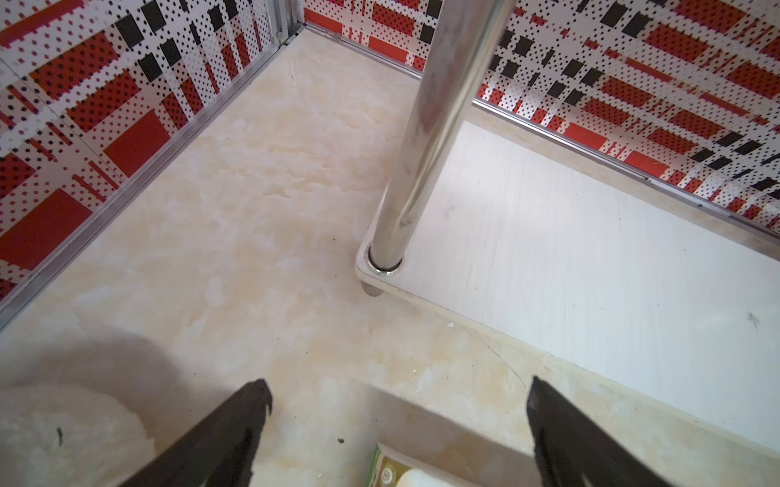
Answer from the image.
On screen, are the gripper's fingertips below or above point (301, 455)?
In the photo, the gripper's fingertips are above point (301, 455).

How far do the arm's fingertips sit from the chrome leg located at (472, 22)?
10.7 centimetres from the fingertips.

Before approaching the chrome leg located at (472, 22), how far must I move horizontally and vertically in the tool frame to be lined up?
You'd move 2.0 centimetres to the right and 10.3 centimetres up.

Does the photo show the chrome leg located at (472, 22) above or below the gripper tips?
In the photo, the chrome leg located at (472, 22) is above the gripper tips.

